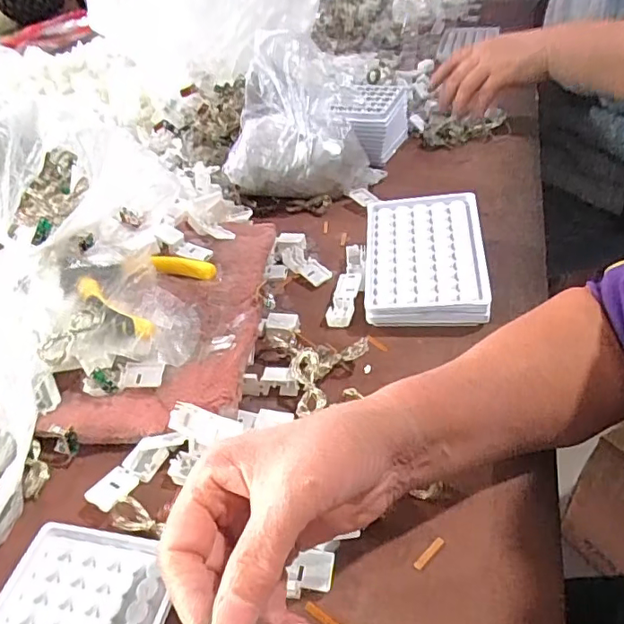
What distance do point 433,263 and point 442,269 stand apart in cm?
1.0

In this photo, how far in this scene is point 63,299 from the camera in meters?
0.39

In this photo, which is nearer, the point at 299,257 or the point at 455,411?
the point at 455,411

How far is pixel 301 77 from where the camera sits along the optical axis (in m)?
0.56

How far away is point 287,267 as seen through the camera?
1.662ft

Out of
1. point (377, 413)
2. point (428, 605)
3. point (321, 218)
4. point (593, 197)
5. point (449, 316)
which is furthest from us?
point (593, 197)

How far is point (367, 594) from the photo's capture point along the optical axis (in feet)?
0.94

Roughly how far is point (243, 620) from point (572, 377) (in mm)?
216

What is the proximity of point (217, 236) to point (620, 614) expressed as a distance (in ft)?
1.57

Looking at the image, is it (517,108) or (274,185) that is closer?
(274,185)

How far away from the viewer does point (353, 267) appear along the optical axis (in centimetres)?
48.3

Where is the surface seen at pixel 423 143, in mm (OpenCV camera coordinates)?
(137, -207, 665)

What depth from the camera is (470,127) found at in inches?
25.89

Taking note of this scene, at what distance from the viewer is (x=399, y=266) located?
44.8 centimetres

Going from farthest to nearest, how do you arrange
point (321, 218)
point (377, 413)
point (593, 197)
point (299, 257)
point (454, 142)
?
point (593, 197)
point (454, 142)
point (321, 218)
point (299, 257)
point (377, 413)

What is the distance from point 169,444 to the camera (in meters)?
0.36

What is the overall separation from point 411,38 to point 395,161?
37.6 centimetres

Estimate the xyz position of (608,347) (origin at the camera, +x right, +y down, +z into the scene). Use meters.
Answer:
(0.174, 0.021, 0.320)

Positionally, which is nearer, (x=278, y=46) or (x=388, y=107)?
(x=278, y=46)

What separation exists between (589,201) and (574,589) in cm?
55.9

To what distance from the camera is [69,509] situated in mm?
345

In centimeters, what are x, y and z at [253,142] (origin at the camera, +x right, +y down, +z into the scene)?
(-6.2, -18.1, 57.5)

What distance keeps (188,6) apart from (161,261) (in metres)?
0.46
